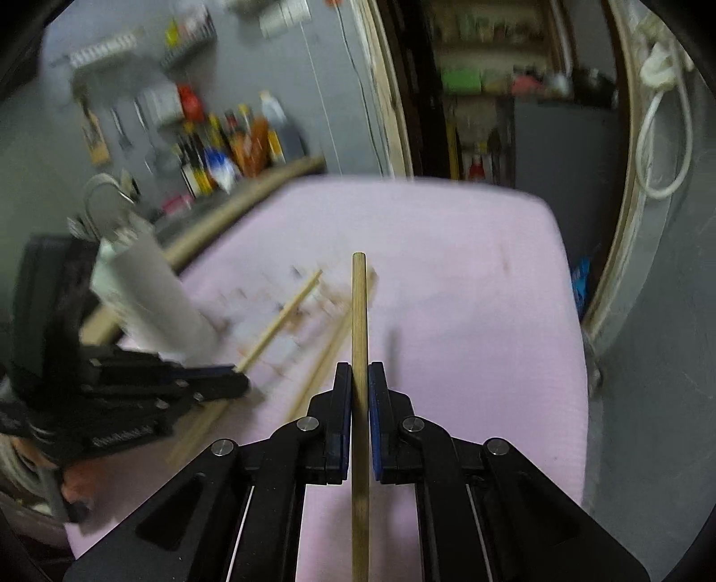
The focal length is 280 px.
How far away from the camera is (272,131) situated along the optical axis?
2.190ft

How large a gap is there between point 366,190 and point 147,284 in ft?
1.094

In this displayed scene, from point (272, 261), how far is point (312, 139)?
62.3 cm

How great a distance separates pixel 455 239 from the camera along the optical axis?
0.269 m

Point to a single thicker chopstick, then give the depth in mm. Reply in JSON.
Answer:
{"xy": [359, 314], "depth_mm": 126}

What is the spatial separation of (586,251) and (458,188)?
99.1cm

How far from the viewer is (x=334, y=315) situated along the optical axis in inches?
9.05

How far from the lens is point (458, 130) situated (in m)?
1.545

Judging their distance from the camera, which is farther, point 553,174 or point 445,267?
point 553,174

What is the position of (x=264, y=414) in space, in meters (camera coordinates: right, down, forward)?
(-0.062, 0.078, 0.169)

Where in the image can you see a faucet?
(102, 178)

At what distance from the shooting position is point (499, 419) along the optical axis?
0.413 ft

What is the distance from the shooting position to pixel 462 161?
156.8 centimetres

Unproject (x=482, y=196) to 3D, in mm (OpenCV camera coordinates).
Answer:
(176, -142, 332)

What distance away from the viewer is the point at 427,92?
3.594ft

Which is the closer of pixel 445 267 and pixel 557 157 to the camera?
pixel 445 267

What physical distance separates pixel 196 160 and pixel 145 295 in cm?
79.3

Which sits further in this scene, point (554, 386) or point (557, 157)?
point (557, 157)

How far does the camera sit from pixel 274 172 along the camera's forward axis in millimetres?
742
